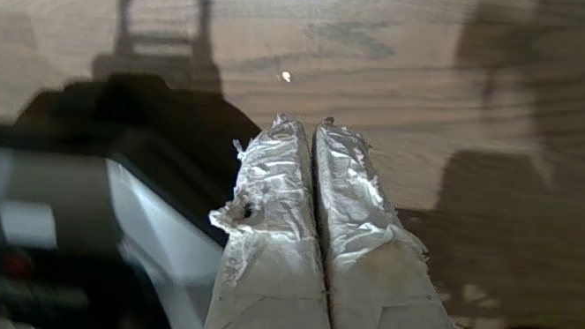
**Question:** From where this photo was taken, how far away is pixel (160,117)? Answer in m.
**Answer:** Around 0.728 m.

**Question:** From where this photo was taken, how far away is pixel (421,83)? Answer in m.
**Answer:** Around 0.660 m.

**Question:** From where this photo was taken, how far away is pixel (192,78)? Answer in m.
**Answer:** Around 0.701 m.

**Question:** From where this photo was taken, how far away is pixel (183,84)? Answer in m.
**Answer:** Around 0.706 m.

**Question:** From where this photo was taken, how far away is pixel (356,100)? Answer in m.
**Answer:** Around 0.680 m.

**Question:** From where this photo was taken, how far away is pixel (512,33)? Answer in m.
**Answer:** Around 0.622 m.

